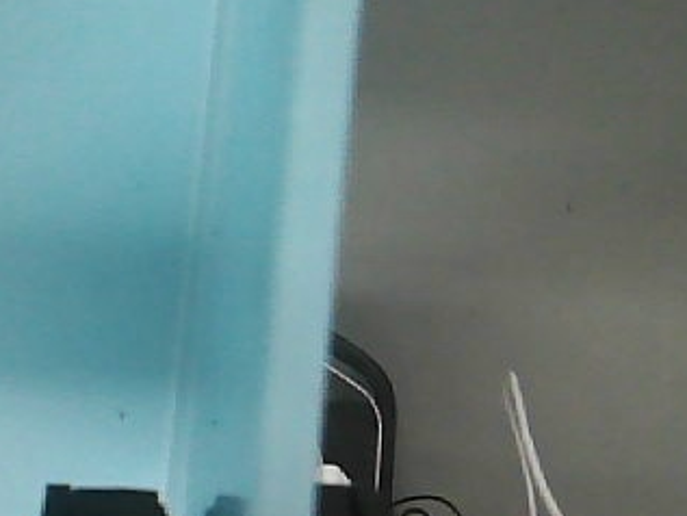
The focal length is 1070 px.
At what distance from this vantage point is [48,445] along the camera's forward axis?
6.41 inches

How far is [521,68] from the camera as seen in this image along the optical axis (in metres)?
1.06

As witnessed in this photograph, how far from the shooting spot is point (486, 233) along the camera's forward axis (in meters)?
1.04

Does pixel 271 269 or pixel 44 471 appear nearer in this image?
pixel 271 269

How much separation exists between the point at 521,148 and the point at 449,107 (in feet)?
0.26

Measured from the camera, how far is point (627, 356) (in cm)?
105.4

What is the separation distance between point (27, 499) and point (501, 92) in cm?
93.2

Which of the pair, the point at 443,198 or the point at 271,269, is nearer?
the point at 271,269

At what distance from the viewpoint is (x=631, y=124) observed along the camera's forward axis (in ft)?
3.51

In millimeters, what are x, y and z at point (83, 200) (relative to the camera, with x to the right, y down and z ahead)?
(-40, -9, 160)

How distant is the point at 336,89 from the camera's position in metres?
0.10

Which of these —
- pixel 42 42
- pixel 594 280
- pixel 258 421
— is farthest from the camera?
pixel 594 280

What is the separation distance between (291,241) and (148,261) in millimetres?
71

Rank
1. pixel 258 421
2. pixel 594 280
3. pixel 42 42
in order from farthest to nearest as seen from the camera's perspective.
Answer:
pixel 594 280, pixel 42 42, pixel 258 421

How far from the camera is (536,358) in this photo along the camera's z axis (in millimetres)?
1038

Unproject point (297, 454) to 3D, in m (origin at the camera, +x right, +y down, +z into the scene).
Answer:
(-0.004, 0.017, 0.093)

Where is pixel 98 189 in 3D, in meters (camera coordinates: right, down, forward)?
(-0.038, -0.011, 0.161)

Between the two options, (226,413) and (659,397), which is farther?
(659,397)

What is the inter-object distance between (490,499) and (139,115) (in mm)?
945

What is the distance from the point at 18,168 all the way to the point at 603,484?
971mm

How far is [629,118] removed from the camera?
1.07 m

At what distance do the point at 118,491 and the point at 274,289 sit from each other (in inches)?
1.08

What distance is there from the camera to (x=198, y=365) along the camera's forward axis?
0.16 meters
